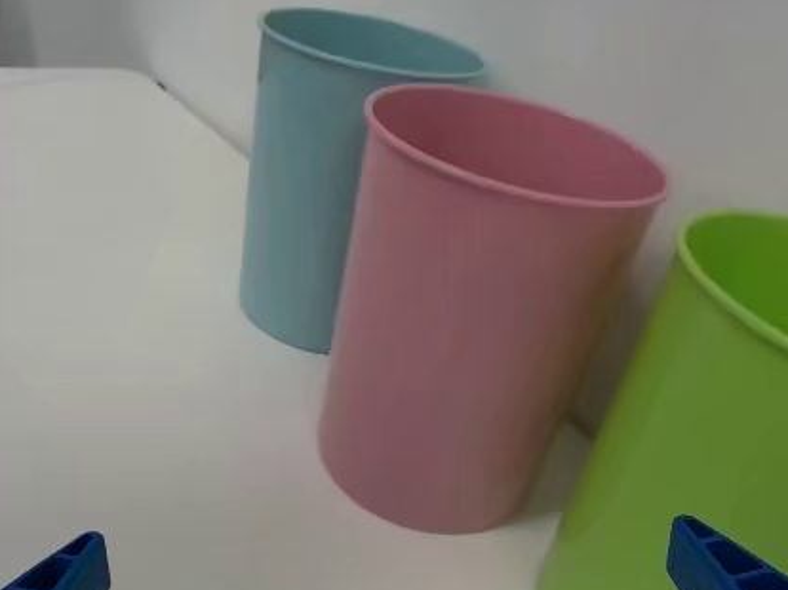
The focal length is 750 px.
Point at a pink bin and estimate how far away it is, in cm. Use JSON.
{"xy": [478, 273], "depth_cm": 35.7}
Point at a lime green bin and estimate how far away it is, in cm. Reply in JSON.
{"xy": [739, 394], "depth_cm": 27.5}
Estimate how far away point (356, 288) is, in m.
0.415
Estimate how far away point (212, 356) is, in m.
0.553
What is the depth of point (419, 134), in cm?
45.0
